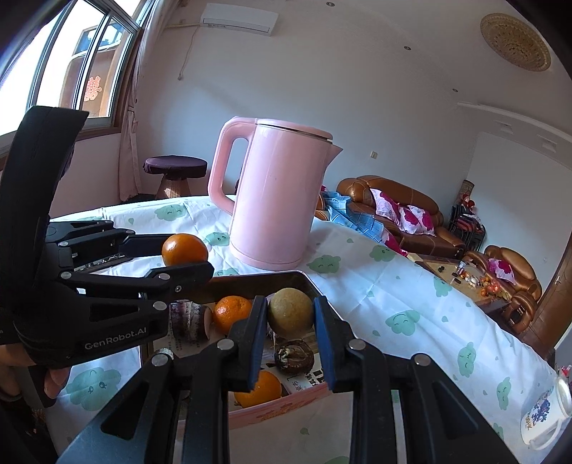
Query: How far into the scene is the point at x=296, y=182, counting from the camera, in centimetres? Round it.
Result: ~30 centimetres
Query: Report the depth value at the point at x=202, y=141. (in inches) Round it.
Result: ~79 inches
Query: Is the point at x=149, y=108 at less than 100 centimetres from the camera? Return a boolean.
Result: false
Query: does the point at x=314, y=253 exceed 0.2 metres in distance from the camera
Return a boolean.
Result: true
